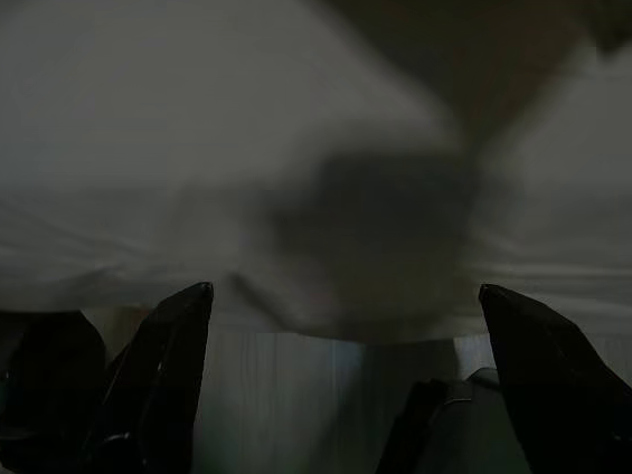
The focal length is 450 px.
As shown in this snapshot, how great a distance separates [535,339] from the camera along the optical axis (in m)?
0.09

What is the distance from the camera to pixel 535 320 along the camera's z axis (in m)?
0.09

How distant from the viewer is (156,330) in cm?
8.3

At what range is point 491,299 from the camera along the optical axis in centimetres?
10.9

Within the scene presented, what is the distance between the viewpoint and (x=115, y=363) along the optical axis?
0.247 ft

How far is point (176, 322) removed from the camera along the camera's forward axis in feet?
0.28

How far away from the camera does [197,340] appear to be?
0.10 meters

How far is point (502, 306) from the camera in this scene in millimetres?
102
